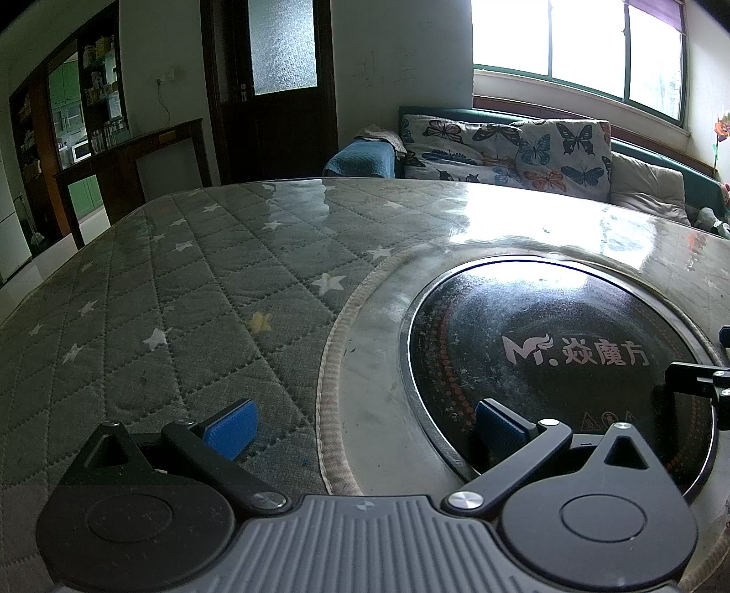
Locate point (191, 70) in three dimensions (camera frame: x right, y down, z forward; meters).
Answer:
(-1.169, -1.687, 1.590)

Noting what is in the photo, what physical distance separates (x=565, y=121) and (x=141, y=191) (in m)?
3.00

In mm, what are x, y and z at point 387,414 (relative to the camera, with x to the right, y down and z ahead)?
(10, 46, 161)

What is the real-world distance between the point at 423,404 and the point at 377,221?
0.758 feet

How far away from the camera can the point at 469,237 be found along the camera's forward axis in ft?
1.01

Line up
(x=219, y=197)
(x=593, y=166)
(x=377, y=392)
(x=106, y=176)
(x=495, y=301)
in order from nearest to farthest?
(x=377, y=392) → (x=495, y=301) → (x=219, y=197) → (x=593, y=166) → (x=106, y=176)

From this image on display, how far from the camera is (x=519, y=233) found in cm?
31.9

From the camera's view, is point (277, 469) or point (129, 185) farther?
point (129, 185)

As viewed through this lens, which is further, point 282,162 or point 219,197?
point 282,162

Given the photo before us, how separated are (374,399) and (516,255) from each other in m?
0.20

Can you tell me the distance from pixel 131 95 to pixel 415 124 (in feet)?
7.06

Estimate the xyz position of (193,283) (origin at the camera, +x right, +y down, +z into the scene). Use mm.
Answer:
(-145, -32, 259)

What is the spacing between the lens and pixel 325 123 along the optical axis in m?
1.80

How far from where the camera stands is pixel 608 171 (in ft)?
4.52

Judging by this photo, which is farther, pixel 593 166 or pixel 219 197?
pixel 593 166

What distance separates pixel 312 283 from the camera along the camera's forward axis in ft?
0.82

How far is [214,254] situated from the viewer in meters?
0.30

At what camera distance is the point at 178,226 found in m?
0.37

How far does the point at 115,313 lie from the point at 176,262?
86 mm

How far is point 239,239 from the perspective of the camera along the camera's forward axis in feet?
1.06

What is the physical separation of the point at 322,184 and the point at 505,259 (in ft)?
0.98

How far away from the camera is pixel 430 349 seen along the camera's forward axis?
19.7cm

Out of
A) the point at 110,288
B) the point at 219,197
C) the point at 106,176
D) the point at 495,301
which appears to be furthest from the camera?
the point at 106,176
